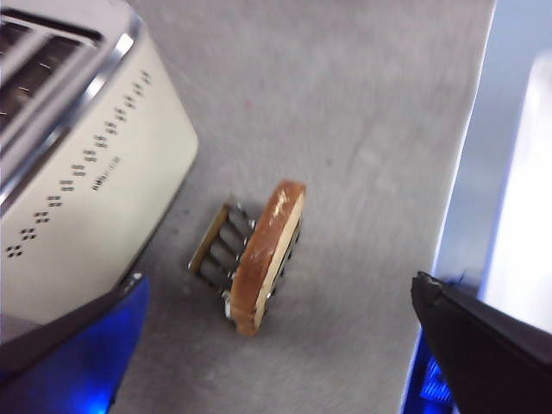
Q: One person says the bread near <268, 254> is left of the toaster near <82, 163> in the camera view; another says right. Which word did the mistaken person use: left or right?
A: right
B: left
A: B: left
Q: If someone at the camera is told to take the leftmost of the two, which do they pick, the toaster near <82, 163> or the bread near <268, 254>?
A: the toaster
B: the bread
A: A: the toaster
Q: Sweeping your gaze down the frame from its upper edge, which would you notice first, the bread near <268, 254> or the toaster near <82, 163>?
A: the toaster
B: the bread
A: A: the toaster
